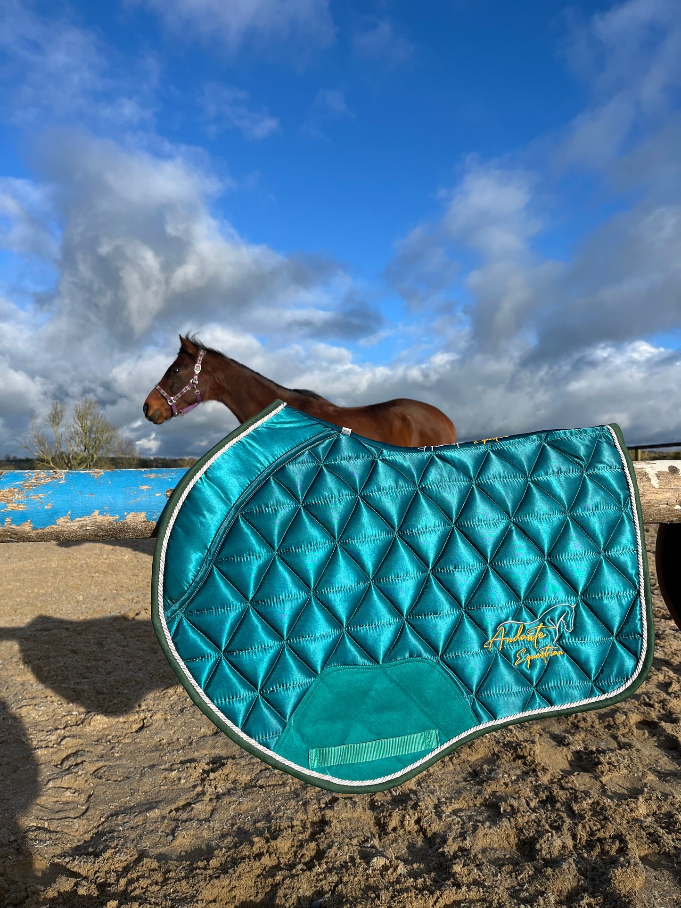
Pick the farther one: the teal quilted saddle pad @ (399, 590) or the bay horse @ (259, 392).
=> the bay horse
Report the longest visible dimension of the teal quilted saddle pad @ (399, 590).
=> roughly 0.74 m
